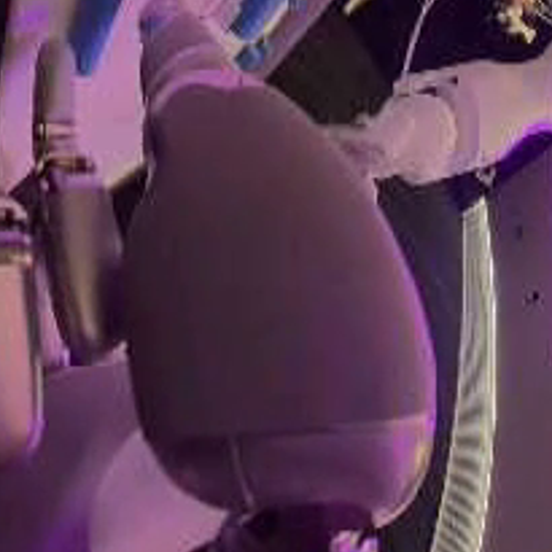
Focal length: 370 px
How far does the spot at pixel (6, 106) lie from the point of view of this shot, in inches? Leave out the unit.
4.3
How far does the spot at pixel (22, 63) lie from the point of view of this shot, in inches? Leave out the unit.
3.8
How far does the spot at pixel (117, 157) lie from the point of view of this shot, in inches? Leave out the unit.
11.5
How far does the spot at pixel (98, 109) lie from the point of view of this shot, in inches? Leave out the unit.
7.3
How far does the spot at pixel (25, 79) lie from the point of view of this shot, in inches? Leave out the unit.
4.2
